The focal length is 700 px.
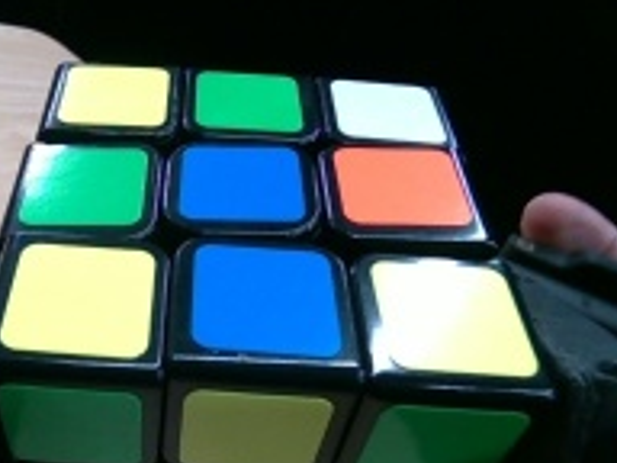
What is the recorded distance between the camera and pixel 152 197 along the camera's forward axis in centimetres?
8.8

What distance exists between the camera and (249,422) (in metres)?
0.074

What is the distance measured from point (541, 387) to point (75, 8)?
60.38 inches

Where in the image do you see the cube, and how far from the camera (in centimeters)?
[252, 342], 7.3 centimeters

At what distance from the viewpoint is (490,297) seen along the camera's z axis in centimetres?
8.2

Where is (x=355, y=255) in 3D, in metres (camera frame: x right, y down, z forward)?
(0.005, 0.003, 0.088)

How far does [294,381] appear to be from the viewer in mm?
71

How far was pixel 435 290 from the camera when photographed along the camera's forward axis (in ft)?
0.267

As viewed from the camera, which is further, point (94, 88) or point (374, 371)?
point (94, 88)

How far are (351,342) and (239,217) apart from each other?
2.2 centimetres

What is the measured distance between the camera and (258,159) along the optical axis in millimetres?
95

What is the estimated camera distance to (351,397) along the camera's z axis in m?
0.072

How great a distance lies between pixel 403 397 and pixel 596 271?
15.2 cm

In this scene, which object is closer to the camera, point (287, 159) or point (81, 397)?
point (81, 397)

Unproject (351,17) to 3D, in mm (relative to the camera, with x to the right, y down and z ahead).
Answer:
(66, -359, 1255)

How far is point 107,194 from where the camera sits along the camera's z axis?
0.088 metres

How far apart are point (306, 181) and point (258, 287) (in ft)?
0.065
